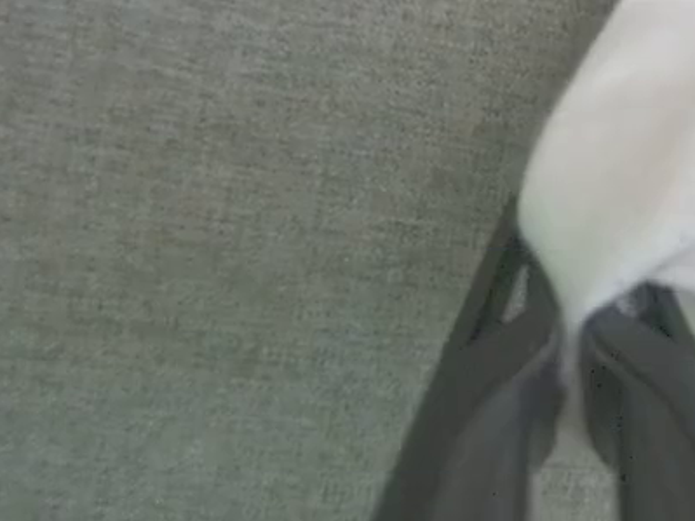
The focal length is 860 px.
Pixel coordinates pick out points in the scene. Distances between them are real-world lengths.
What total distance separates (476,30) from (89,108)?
0.056 metres

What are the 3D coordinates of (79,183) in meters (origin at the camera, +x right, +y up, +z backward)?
(-0.036, 0.011, -0.126)

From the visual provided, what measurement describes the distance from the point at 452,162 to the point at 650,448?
68 mm

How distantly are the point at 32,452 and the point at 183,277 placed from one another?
31 millimetres

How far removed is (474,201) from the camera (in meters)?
0.132

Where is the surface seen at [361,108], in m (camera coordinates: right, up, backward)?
(0.002, 0.023, -0.128)

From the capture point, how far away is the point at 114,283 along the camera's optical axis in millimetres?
128

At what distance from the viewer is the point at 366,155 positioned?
12.9 centimetres

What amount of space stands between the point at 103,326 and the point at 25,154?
0.084 feet

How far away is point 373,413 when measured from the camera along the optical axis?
0.136 meters

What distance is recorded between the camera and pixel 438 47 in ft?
0.419

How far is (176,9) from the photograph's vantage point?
0.405 feet

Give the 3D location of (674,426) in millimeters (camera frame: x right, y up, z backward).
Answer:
(28, -14, -71)

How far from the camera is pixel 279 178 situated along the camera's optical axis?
0.421 feet

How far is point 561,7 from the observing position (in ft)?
0.424

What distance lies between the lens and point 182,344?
0.131 metres

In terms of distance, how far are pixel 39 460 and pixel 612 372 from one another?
0.086 metres
